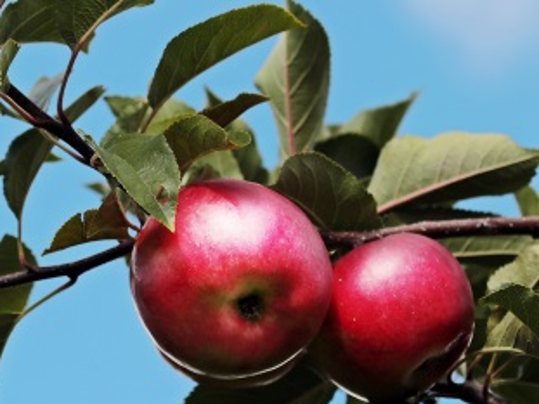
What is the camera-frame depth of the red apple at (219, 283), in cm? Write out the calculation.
Edges: (233, 179), (233, 385)
True span across the view ≈ 7.3 cm
Span in pixels = 385 − 179 = 206 px
Focal length ≈ 3100 px
Distance from the camera = focal length × true span ÷ span in pixels = 3100 × 7.3 ÷ 206 = 109.9 cm
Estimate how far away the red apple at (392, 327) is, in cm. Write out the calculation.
Edges: (392, 233), (392, 398)
True span across the view ≈ 5.9 cm
Span in pixels = 398 − 233 = 165 px
Distance from the camera = focal length × true span ÷ span in pixels = 3100 × 5.9 ÷ 165 = 110.8 cm
